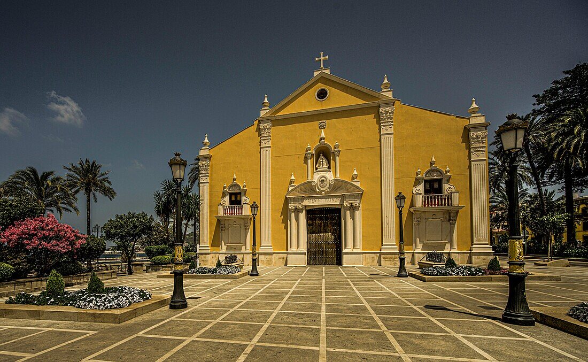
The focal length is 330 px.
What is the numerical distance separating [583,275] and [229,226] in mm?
21480

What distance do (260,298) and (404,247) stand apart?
14.4 m

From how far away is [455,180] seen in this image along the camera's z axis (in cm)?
2164

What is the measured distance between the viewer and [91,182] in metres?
31.6

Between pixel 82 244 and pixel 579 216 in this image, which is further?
pixel 579 216

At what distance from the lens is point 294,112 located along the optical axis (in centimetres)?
2562

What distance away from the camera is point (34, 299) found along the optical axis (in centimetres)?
878

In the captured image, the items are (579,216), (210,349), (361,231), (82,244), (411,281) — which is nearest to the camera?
(210,349)

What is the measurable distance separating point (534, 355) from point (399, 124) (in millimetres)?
19486

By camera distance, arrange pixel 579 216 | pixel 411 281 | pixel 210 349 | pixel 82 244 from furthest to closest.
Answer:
pixel 579 216
pixel 82 244
pixel 411 281
pixel 210 349

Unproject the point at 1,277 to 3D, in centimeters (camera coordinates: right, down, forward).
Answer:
(-1192, 393, 1358)

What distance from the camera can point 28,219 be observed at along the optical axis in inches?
639

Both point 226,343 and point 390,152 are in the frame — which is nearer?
point 226,343

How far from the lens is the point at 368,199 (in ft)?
75.8

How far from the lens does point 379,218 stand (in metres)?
22.7

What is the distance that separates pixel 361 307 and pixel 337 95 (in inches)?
738

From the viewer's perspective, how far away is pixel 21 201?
17094 mm

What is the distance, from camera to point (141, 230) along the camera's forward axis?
25344 millimetres

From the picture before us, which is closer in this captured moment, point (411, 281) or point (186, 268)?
point (411, 281)

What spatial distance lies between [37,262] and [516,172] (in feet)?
67.3

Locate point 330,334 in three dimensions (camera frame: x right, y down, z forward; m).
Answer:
(0.70, 2.97, 6.45)

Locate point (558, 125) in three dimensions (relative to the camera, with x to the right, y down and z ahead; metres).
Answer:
(22.56, -4.74, 28.41)

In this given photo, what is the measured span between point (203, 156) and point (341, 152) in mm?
11157
